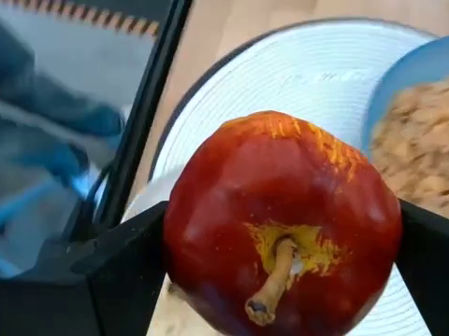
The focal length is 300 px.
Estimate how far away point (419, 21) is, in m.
0.310
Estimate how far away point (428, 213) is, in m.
0.090
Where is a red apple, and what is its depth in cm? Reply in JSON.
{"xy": [281, 219], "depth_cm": 7.5}
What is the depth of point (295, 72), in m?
0.314
